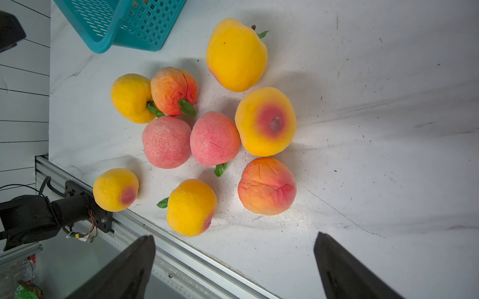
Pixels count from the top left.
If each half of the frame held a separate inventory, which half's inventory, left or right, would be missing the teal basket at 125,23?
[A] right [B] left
[A] right
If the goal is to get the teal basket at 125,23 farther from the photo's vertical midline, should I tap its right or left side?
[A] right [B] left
[A] right
